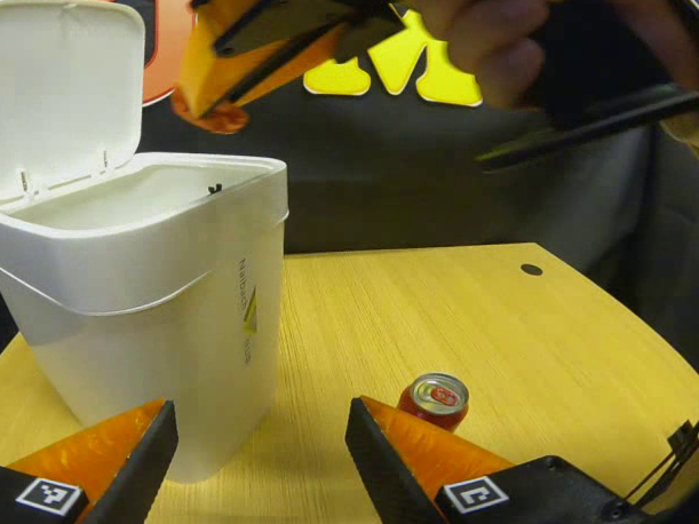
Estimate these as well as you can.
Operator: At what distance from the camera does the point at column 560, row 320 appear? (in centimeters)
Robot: Close to 55.8 centimeters.
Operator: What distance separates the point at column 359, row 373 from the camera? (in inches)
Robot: Roughly 16.7 inches from the viewpoint.
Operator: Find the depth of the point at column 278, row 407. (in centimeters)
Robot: 36.0 centimeters, roughly.
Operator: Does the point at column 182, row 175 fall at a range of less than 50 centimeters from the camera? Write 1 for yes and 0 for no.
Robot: 1
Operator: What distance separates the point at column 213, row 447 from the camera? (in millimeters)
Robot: Around 242 millimeters.
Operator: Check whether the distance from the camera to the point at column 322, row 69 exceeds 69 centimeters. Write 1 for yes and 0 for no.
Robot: 0
